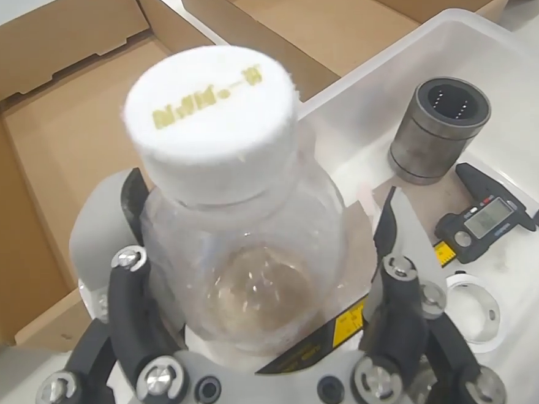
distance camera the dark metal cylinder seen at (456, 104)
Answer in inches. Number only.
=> 8
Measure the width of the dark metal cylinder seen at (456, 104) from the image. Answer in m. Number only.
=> 0.05
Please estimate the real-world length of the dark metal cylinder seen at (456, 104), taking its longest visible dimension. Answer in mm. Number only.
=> 82
